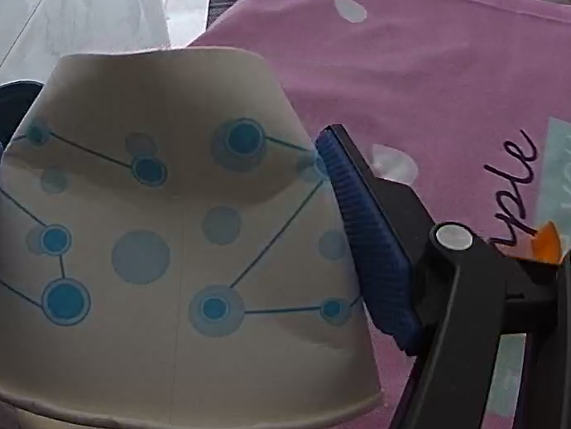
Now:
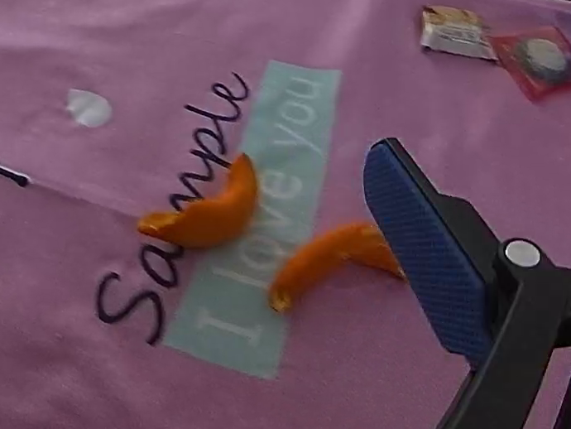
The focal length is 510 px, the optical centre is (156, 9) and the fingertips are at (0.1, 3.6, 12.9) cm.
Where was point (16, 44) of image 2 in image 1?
[307, 88]
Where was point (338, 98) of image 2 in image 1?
out of view
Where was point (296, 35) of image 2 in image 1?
[567, 90]
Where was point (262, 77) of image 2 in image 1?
[546, 136]
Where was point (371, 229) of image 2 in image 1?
out of view
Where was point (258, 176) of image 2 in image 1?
[560, 243]
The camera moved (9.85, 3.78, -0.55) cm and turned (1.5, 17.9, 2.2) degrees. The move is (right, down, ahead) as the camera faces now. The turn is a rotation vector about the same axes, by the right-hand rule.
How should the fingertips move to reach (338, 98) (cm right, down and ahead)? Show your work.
Same point in image 1: out of view, so can't triangulate
Depth by eye: about 29.8 cm
Right of the camera: about 11.2 cm
Down from the camera: about 5.5 cm
From the fingertips = (right, down, depth) - fingertips = (11.2, 5.5, 29.8) - (0.1, 3.6, 12.9) = (11.1, 1.9, 16.9) cm
If I closed now, would that point be between the fingertips? no
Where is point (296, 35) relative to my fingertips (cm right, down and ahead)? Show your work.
Same point in image 1: (567, 90)
Lens distortion: too large to triangulate
Depth by eye: about 35.3 cm
Right of the camera: about 9.9 cm
Down from the camera: about 1.8 cm
From the fingertips = (right, down, depth) - fingertips = (9.9, 1.8, 35.3) - (0.1, 3.6, 12.9) = (9.8, -1.8, 22.4) cm
If I closed now, would that point be between the fingertips? no
